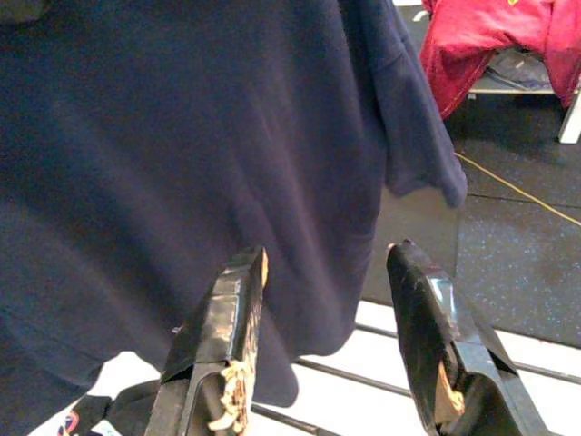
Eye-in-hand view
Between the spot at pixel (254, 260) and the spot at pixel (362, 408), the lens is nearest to the spot at pixel (254, 260).
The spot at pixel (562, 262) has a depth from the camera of 843 mm.
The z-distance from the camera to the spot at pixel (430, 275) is 80 mm.
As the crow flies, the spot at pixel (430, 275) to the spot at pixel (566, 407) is 824 mm.
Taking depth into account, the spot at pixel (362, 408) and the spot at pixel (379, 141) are 633 mm apart.
